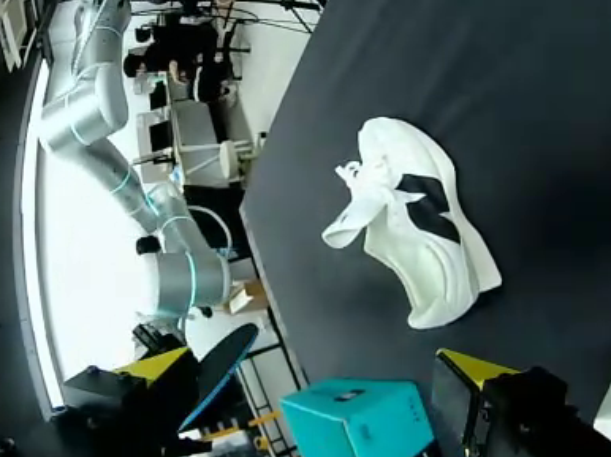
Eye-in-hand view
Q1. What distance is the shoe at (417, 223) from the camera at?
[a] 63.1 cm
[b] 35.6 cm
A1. [b] 35.6 cm

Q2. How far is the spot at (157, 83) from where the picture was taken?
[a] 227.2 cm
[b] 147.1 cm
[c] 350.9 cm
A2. [c] 350.9 cm

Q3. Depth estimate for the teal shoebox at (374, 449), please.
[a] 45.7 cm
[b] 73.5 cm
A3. [a] 45.7 cm

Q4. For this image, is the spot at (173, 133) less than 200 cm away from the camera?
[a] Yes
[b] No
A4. [b] No

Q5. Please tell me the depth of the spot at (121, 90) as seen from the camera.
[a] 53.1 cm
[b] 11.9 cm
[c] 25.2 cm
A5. [a] 53.1 cm

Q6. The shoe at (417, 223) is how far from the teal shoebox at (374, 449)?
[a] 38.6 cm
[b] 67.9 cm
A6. [a] 38.6 cm

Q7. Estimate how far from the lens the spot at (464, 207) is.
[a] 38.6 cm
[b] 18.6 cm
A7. [a] 38.6 cm

